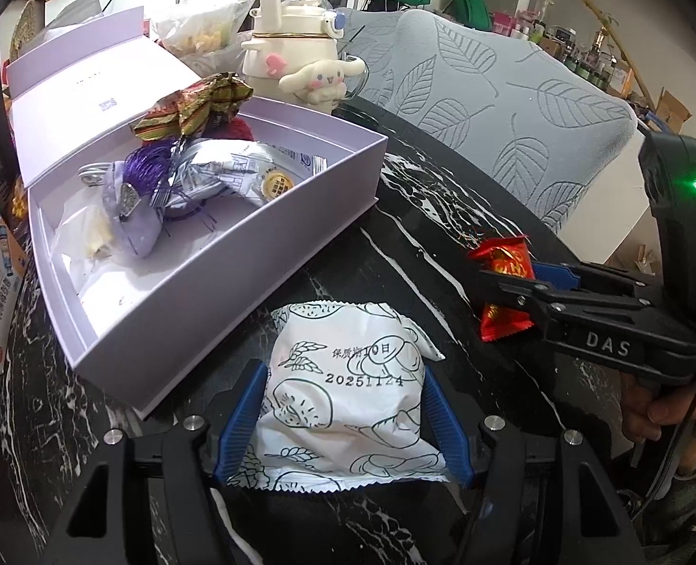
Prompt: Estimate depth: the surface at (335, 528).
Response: 92 mm

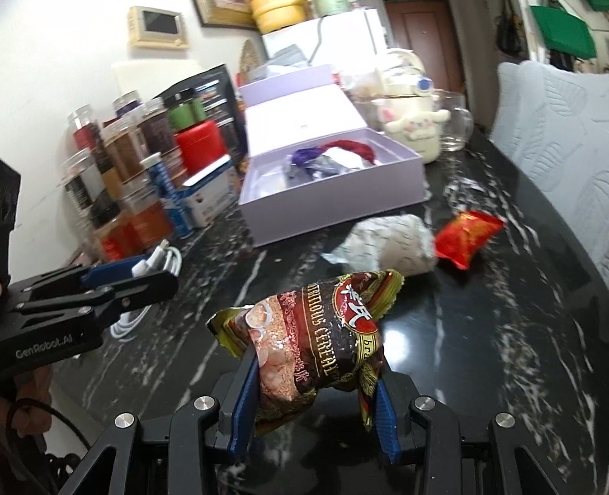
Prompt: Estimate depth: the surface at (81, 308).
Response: 97 mm

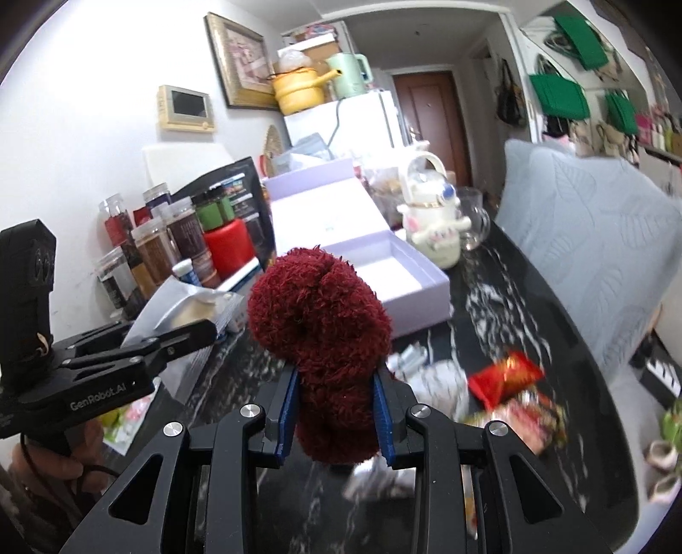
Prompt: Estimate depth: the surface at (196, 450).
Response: 62 mm

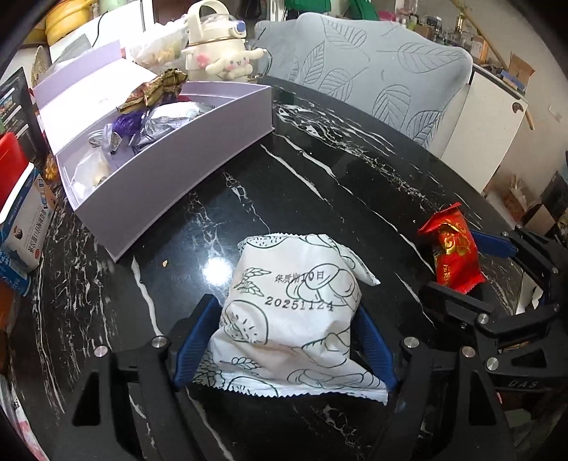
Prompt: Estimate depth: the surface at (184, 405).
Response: 85 mm

